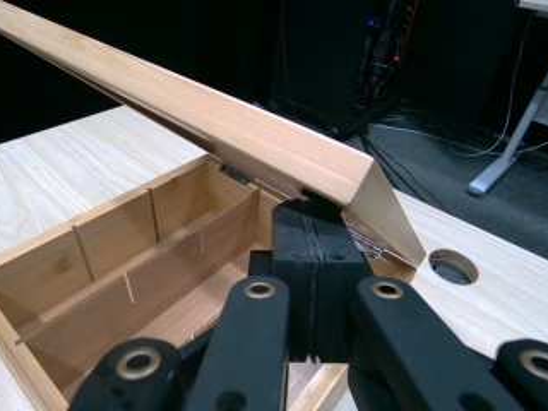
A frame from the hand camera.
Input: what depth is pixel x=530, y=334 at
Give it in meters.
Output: Pixel x=530, y=334 sits about 0.33 metres away.
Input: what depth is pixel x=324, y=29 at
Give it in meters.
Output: 1.65 metres or so.
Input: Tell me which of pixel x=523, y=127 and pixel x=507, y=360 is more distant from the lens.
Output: Pixel x=523, y=127.
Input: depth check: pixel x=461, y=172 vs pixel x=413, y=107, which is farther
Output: Pixel x=413, y=107, by depth.
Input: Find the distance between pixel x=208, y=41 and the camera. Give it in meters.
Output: Maybe 1.58 metres.
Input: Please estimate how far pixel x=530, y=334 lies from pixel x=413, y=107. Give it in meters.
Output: Looks like 2.06 metres.
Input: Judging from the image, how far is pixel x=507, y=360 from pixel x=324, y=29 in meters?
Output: It comes to 1.79 metres.
